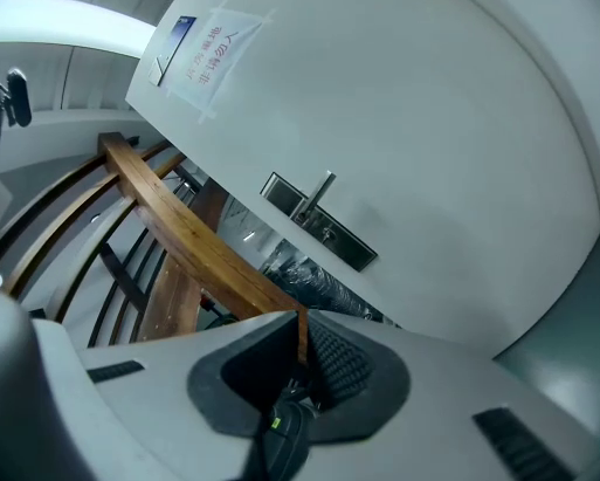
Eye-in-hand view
Where along the depth axis is the spot at pixel <221, 320>, counting from the camera?
Approximately 1141 mm.

Which would the camera see as farther away: the spot at pixel <310, 109> or the spot at pixel <429, 258>?
The spot at pixel <429, 258>.

Which sits closer to the camera, the spot at pixel <263, 229> or the spot at pixel <280, 208>, in this frame?
The spot at pixel <280, 208>.

What is the distance between the camera and the spot at pixel <421, 128>?
Approximately 298 mm.

How far from the camera would you say the spot at pixel <430, 231> is?
Approximately 377 mm.

